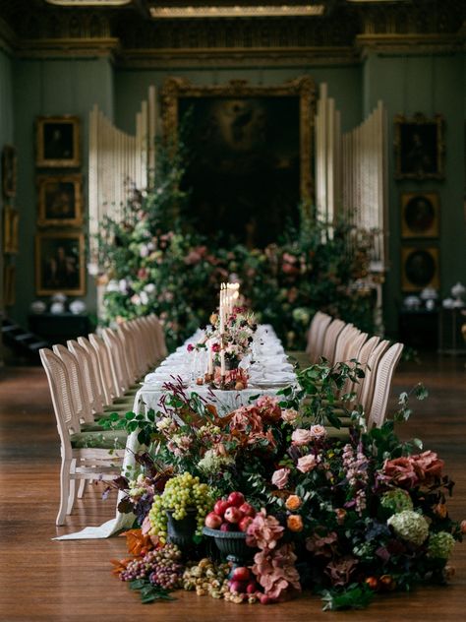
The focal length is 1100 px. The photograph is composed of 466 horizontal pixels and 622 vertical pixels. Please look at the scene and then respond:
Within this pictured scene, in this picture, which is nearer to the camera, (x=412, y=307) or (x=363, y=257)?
(x=363, y=257)

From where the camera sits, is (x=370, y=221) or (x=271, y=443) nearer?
(x=271, y=443)

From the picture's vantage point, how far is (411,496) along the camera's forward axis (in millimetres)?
5215

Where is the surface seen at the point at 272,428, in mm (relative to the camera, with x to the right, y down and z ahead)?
(199, 588, 5516)

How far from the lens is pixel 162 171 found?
14.4 metres

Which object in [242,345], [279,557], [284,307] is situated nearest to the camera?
[279,557]

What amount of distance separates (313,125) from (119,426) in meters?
15.0

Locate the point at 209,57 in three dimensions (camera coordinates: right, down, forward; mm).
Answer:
(-424, -4643, 20203)

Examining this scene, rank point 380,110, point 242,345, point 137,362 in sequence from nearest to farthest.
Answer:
point 242,345
point 137,362
point 380,110

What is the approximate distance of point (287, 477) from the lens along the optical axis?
5156 mm

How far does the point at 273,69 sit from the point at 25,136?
469cm

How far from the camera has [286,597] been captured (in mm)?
4797

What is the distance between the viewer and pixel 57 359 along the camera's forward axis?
255 inches

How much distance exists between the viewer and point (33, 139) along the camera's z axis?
1966cm

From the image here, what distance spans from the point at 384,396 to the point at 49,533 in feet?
6.90

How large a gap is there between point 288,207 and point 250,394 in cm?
1396

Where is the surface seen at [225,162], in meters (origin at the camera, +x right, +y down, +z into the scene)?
(-0.14, -2.73, 20.31)

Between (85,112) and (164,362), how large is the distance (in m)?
12.2

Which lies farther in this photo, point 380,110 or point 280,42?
point 280,42

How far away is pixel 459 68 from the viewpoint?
1967 centimetres

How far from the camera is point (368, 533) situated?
4.92 metres

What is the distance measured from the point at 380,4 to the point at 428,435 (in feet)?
37.2

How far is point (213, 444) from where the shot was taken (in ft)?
17.7
